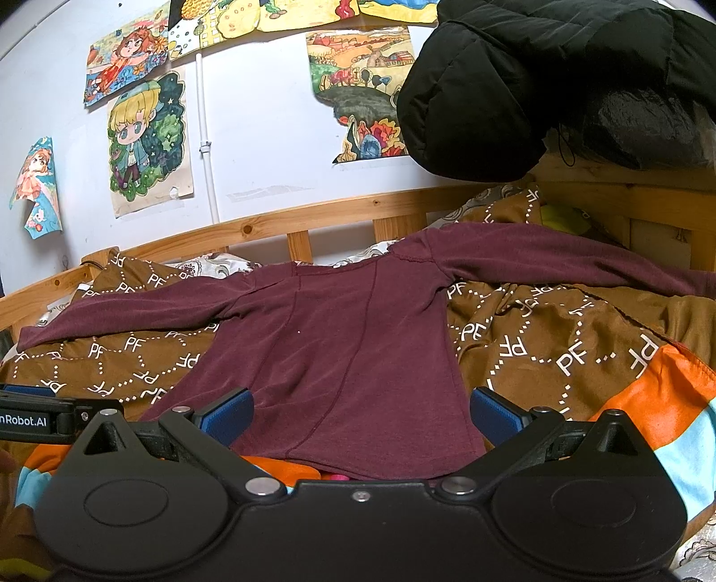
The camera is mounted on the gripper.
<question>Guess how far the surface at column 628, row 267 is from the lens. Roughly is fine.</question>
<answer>332 mm</answer>
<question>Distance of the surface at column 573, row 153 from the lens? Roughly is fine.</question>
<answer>441 mm</answer>
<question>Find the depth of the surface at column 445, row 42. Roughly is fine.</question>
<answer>389 mm</answer>
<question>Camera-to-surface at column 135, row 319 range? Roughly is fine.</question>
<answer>459 mm</answer>
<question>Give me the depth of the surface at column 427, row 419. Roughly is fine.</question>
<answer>274 mm</answer>
